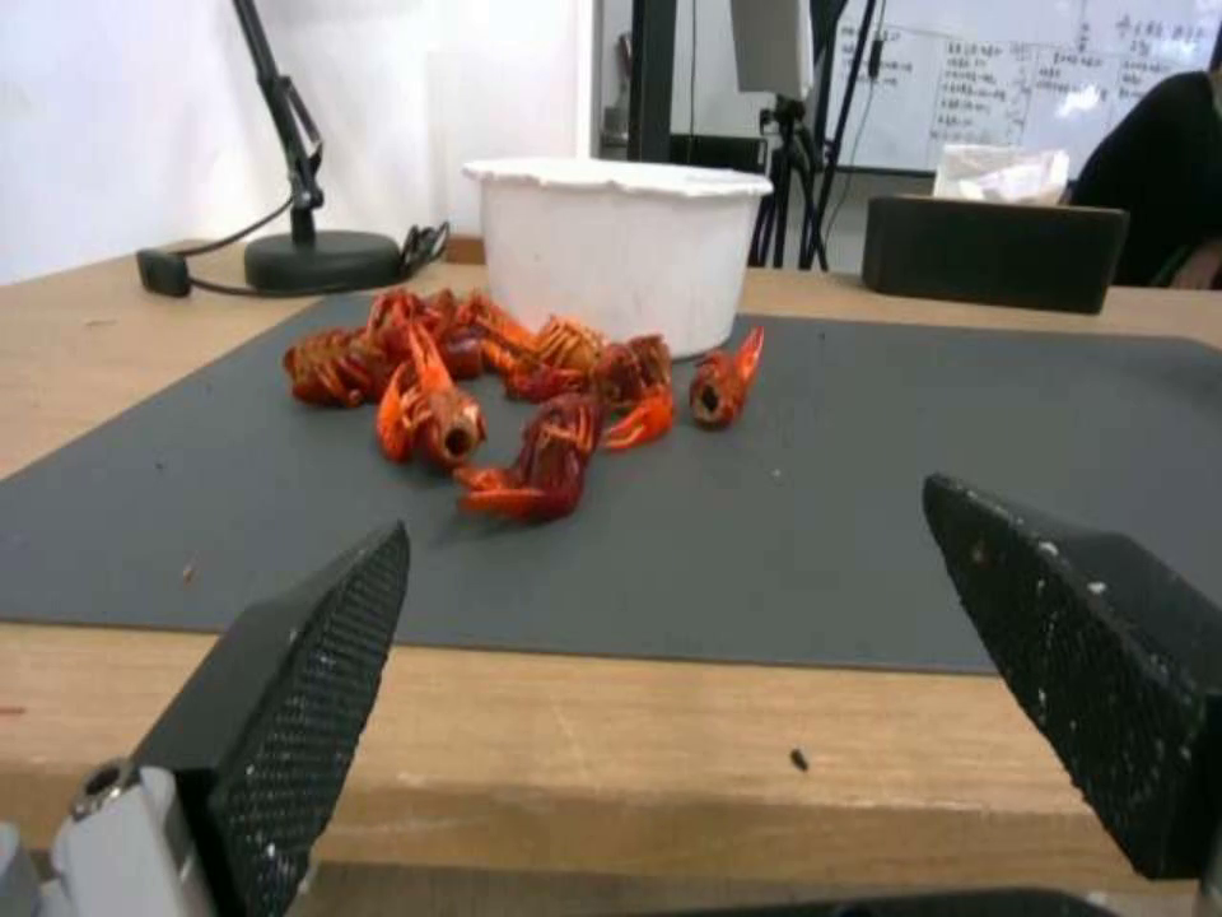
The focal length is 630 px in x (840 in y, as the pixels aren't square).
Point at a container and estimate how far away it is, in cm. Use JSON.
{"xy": [630, 250], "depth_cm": 38.4}
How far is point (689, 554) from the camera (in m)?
0.24
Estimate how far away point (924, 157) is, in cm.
232.1
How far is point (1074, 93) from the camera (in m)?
2.28
